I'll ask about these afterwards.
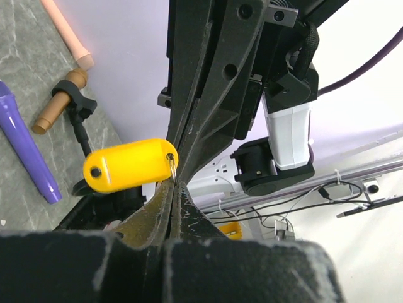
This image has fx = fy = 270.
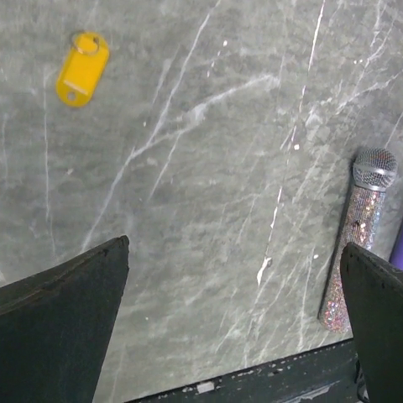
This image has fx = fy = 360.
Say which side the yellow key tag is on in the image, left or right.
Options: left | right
left
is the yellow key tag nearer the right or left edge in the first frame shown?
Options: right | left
left
